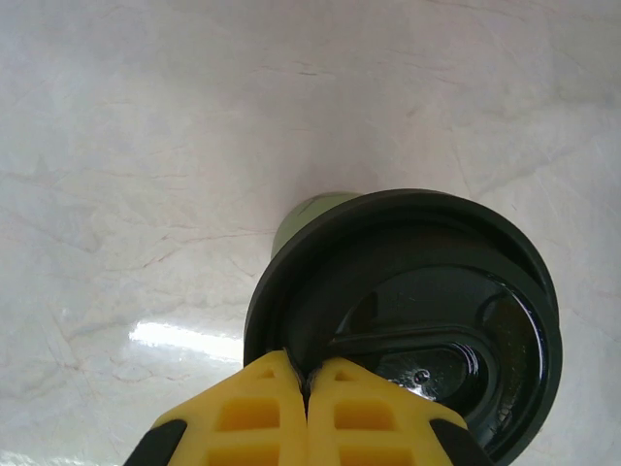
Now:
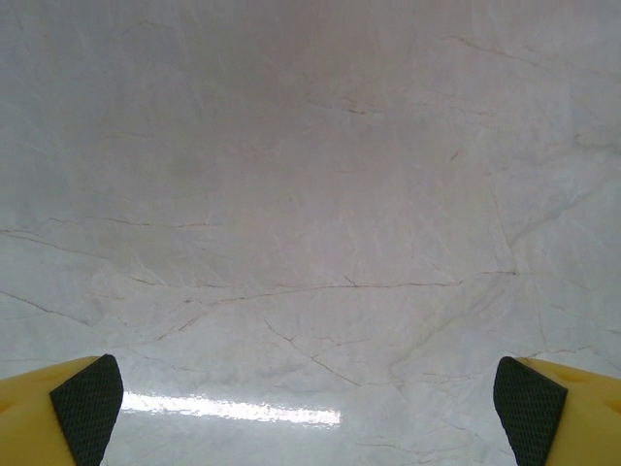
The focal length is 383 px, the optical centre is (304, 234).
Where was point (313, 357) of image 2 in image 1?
hidden
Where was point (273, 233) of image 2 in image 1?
[234, 184]
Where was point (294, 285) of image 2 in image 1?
[255, 229]
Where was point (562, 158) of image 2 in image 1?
[538, 112]
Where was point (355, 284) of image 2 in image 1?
hidden
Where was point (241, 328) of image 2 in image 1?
[210, 262]
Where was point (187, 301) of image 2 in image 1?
[165, 238]
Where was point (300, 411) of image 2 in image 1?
hidden
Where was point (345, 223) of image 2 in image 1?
[300, 176]
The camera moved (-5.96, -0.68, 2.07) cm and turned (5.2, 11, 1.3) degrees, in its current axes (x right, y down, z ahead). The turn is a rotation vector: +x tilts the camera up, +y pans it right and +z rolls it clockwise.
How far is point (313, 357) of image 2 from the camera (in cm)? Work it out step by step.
Match in image 1: hidden, so can't triangulate
Depth ≈ 18.0 cm
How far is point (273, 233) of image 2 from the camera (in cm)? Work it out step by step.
Match in image 1: (234, 184)
Lens distortion: small
With the camera's turn undone = (234, 184) rotated by (-5.2, -11, -1.3) degrees = (154, 220)
Disparity in x = 154 - 273 = -119 px
Pixels from centre = 154 - 304 = -150 px
Depth = (focal length · move right - pixels from centre · move ahead) / disparity = (383 · (-5.96) - (-150) · 2.07) / (-119) = (-2282.68 - (-310.5)) / (-119) = -1972.18 / (-119) = 16.6 cm
